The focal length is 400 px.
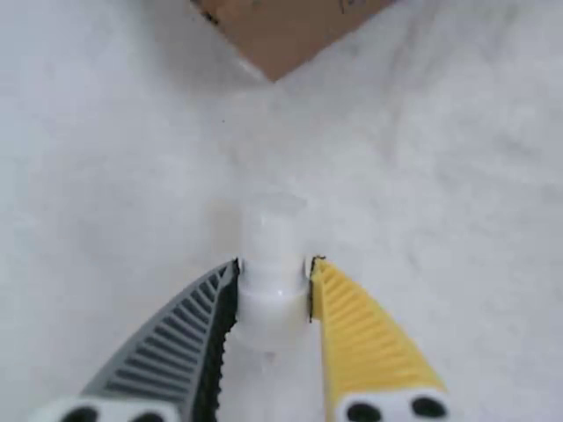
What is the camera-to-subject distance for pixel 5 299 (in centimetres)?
19.7

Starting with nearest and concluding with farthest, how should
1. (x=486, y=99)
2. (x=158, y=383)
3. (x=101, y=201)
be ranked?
(x=158, y=383), (x=486, y=99), (x=101, y=201)

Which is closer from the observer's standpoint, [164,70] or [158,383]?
[158,383]

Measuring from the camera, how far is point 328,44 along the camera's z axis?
0.150 meters

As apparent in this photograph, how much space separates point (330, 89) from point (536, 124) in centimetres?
7.2

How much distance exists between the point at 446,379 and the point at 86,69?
0.200 metres

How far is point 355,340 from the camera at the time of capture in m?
0.095

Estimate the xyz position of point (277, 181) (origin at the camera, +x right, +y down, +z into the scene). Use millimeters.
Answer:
(-2, -13, 160)

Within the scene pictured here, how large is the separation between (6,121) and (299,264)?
0.172m

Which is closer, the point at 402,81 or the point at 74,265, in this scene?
the point at 402,81

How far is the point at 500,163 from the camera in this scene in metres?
0.138

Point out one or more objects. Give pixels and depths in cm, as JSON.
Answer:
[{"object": "cardboard box", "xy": [281, 36], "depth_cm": 12.6}]

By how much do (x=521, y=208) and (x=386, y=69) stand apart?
0.069 meters

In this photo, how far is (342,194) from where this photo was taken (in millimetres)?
153

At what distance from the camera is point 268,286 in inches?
4.61

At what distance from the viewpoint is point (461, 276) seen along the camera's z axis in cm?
14.1

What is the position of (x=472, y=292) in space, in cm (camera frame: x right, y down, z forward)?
(6.7, 2.8, 14.0)

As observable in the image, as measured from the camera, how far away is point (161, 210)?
0.571 feet
